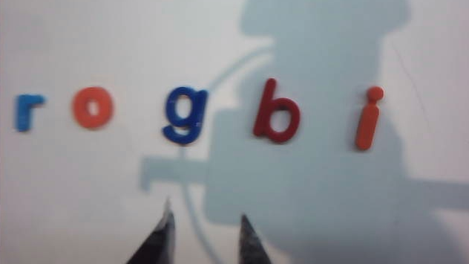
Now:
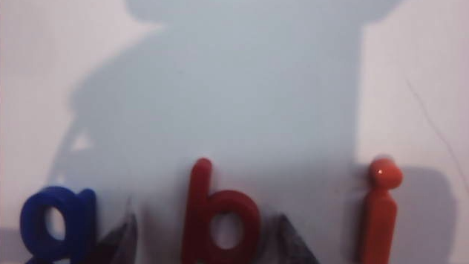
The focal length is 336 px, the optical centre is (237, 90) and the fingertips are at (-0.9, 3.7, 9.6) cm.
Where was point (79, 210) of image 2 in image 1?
[198, 99]
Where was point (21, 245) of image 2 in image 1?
[162, 118]
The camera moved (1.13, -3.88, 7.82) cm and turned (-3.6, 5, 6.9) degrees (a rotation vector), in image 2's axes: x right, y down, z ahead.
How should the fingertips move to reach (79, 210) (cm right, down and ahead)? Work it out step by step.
Same point in image 1: (198, 99)
Lens distortion: small
Without the rotation = (198, 99) rotated by (3.6, -5, -6.9) degrees = (168, 84)
Shift in y = 84 - 210 = -126 px
Pixels from centre = 84 - 90 = -6 px
Depth = (focal length · move down - pixels from centre · move ahead) / shift = (336 · (-3.88) - (-6) · 7.82) / (-126) = (-1303.68 - (-46.92)) / (-126) = -1256.76 / (-126) = 10.0 cm
Right of the camera = (x - centre x) · depth / focal length = (79 - 237) · 10.0 / 336 = -4.7 cm
Down from the camera = (y - centre y) · depth / focal length = (210 - 90) · 10.0 / 336 = 3.6 cm
From the fingertips = (right, down, depth) - fingertips = (-4.7, 3.6, 10.0) - (-0.9, 3.7, 9.6) = (-3.8, -0.1, 0.4) cm
Between the fingers? maybe
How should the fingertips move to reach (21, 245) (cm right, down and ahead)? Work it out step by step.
Same point in image 1: (162, 118)
Lens distortion: small
Without the rotation = (162, 118) rotated by (3.6, -5, -6.9) degrees = (134, 108)
Shift in y = 108 - 245 = -137 px
Pixels from centre = 108 - 90 = 18 px
Depth = (focal length · move down - pixels from centre · move ahead) / shift = (336 · (-3.88) - 18 · 7.82) / (-137) = (-1303.68 - 140.76) / (-137) = -1444.44 / (-137) = 10.5 cm
Right of the camera = (x - centre x) · depth / focal length = (21 - 237) · 10.5 / 336 = -6.8 cm
Down from the camera = (y - centre y) · depth / focal length = (245 - 90) · 10.5 / 336 = 4.8 cm
From the fingertips = (right, down, depth) - fingertips = (-6.8, 4.8, 10.5) - (-0.9, 3.7, 9.6) = (-5.9, 1.1, 0.9) cm
Between the fingers? no
